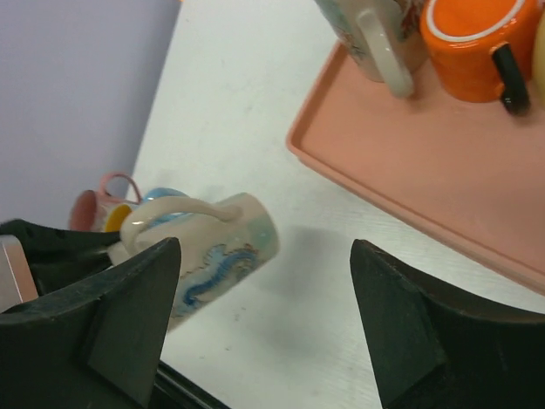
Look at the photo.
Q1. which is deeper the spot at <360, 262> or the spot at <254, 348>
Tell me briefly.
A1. The farther one is the spot at <254, 348>.

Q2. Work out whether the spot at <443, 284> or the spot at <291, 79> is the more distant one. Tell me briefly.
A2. The spot at <291, 79> is further.

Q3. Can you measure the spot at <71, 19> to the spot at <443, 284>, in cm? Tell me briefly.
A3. Roughly 77.4 cm in a straight line.

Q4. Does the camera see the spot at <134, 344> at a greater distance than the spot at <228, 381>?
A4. No

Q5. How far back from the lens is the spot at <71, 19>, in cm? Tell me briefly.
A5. The depth is 63.0 cm.

